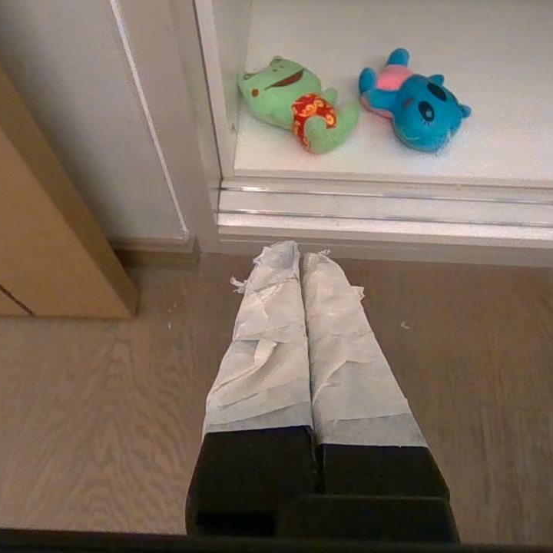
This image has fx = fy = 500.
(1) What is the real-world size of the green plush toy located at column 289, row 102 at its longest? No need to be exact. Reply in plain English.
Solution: About 179 mm, I think.
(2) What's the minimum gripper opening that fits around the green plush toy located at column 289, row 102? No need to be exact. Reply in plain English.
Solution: That'd be about 100 mm.
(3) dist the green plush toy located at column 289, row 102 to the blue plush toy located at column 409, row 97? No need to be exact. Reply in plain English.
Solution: Looks like 175 mm.
